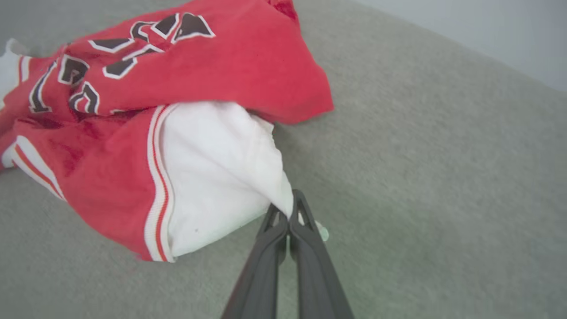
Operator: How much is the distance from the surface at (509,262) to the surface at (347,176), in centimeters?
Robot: 13.0 cm.
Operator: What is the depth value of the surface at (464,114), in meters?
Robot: 0.194 m.
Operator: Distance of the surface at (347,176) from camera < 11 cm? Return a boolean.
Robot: False
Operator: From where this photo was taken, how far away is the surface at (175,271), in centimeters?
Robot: 16.3 cm.
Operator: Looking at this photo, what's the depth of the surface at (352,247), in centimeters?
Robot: 15.7 cm.
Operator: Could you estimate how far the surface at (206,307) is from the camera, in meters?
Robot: 0.155 m.
